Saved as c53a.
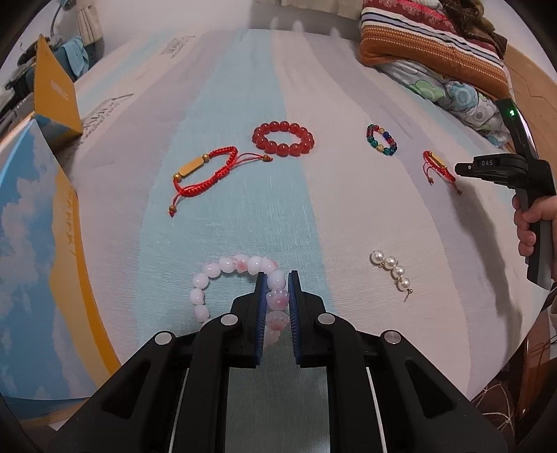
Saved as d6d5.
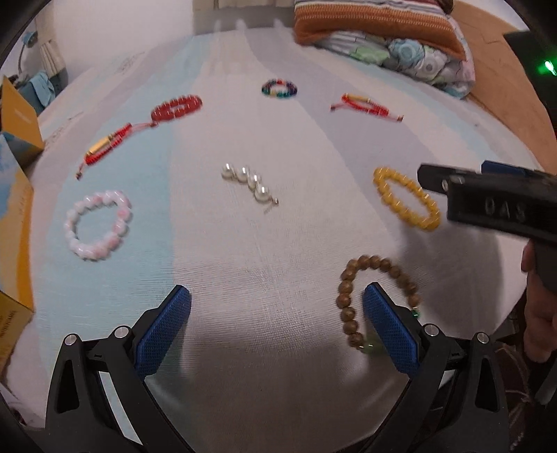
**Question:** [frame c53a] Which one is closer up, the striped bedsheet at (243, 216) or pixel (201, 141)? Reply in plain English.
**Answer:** The nearer to the camera, of the striped bedsheet at (243, 216) and pixel (201, 141), is the striped bedsheet at (243, 216).

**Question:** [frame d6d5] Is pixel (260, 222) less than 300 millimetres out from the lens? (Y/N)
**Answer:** Y

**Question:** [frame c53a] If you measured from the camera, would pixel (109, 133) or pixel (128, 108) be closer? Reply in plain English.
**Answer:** Looking at pixel (109, 133) and pixel (128, 108), the camera sits closer to pixel (109, 133).

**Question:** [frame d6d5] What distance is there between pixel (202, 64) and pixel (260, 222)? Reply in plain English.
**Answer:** Pixel (202, 64) and pixel (260, 222) are 537 millimetres apart.

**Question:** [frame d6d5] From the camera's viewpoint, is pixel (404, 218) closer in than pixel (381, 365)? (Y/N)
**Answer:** N

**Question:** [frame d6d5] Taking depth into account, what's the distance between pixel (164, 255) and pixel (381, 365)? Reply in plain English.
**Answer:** The estimated distance from pixel (381, 365) to pixel (164, 255) is 147 millimetres.

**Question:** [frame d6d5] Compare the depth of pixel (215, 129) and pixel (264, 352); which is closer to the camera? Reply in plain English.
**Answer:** Between pixel (215, 129) and pixel (264, 352), the one more in the foreground is pixel (264, 352).

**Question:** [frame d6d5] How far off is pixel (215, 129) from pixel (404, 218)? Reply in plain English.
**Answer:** Straight-line distance, pixel (404, 218) to pixel (215, 129): 196 millimetres.

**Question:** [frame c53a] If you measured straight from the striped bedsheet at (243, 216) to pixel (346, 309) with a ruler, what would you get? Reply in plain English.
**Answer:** The segment joining the striped bedsheet at (243, 216) and pixel (346, 309) has a length of 110 millimetres.

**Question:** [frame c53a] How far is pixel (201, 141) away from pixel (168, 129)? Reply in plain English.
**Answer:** As the crow flies, pixel (201, 141) to pixel (168, 129) is 66 millimetres.

